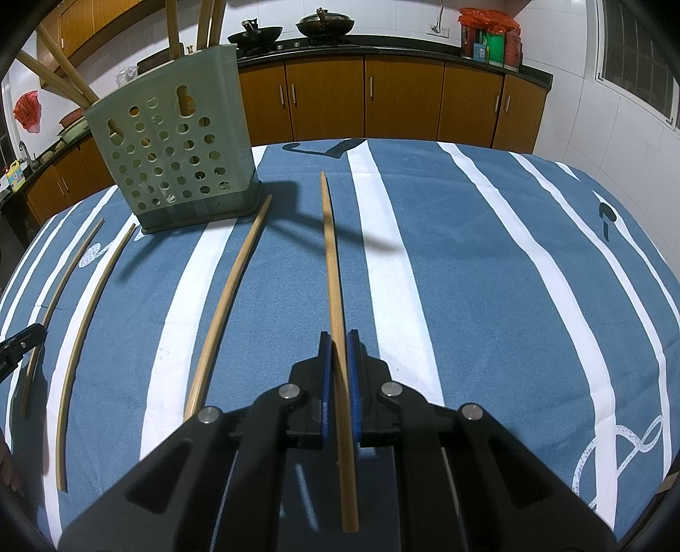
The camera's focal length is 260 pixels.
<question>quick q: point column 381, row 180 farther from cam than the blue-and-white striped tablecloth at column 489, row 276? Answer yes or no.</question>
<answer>yes</answer>
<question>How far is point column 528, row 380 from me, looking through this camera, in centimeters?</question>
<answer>10.9 cm</answer>
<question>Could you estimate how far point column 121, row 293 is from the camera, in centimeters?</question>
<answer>16.0 cm</answer>
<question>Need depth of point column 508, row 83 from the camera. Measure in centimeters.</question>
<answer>93.1 cm</answer>
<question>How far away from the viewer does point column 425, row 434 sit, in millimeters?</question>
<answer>57 mm</answer>
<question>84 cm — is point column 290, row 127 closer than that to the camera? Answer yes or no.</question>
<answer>no</answer>
